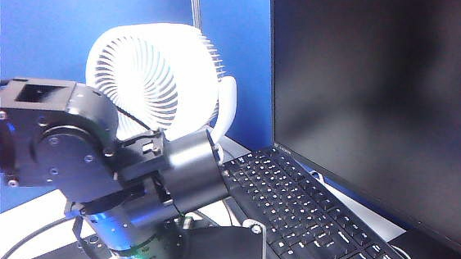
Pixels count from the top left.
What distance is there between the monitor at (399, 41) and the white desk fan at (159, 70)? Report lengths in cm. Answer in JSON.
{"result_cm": 37.3}
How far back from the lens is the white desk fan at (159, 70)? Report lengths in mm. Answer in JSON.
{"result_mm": 577}
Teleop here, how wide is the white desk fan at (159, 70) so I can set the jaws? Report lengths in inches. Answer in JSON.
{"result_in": 9.8}
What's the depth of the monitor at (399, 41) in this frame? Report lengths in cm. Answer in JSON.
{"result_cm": 33.8}
